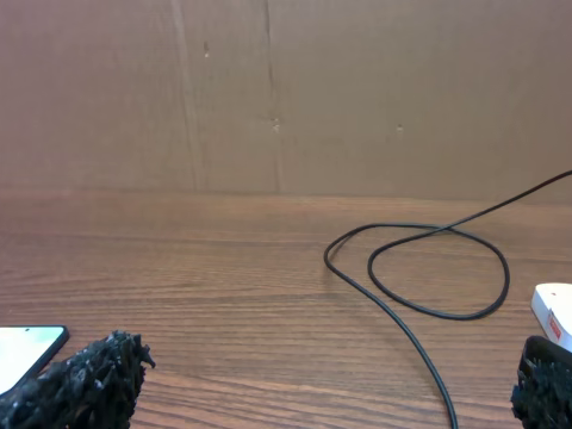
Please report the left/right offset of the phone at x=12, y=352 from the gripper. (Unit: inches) left 10.9
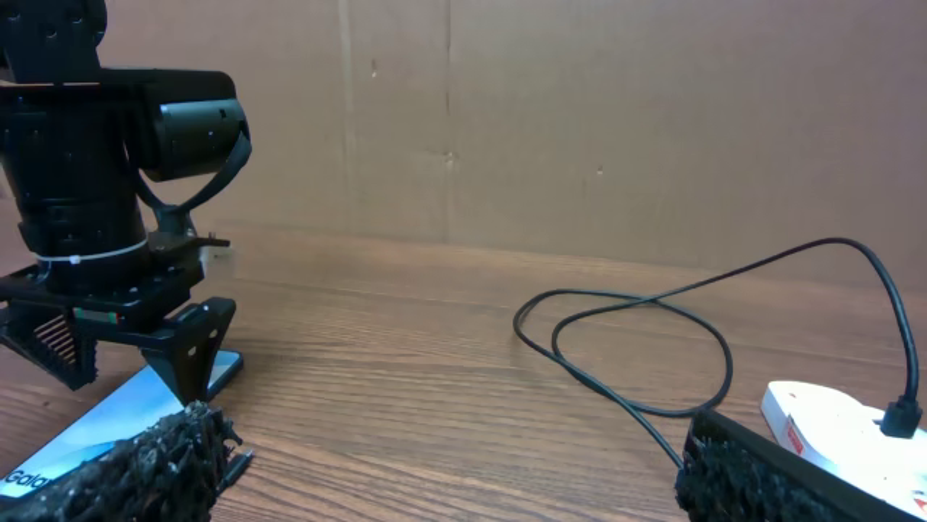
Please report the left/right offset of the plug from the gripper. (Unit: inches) right 10.5
